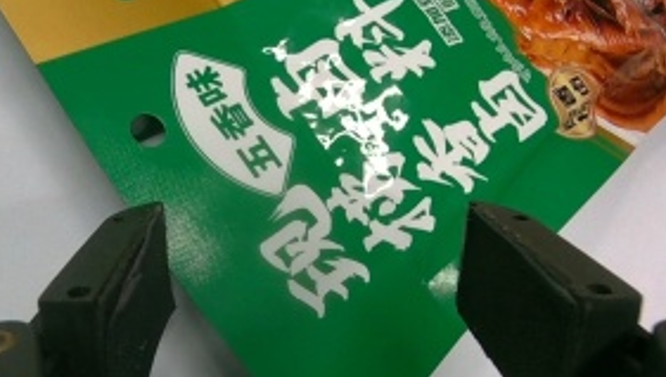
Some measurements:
What distance separates pixel x=152, y=86 from the camera?
[1] 62 millimetres [2] 114 millimetres

[2] 114 millimetres

What distance separates pixel x=93, y=122 from the camera?
[1] 105 millimetres [2] 172 millimetres

[1] 105 millimetres

What distance separates pixel x=245, y=233 from the camera?
[1] 510 millimetres [2] 1084 millimetres [3] 113 millimetres [4] 240 millimetres

[3] 113 millimetres

What distance separates pixel x=622, y=183 from the camera?
[1] 64 millimetres [2] 323 millimetres [3] 109 millimetres [4] 188 millimetres

[4] 188 millimetres

